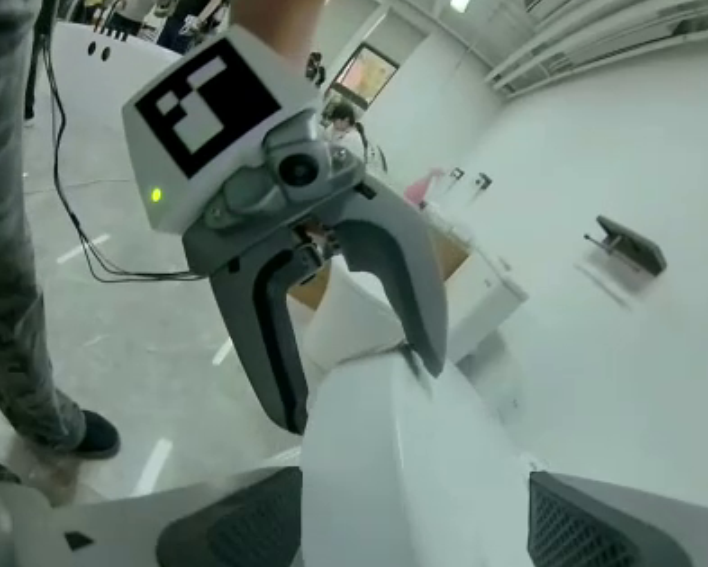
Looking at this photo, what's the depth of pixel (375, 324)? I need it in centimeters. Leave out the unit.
93.6
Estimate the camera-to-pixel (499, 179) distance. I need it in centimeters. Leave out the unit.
203.1
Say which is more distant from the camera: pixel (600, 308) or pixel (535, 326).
pixel (535, 326)
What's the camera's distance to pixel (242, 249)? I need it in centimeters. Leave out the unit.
13.6
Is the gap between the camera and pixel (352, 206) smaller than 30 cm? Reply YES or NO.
YES
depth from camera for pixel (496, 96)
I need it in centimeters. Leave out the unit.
371.7
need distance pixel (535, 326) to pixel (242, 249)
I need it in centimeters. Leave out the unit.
100.3
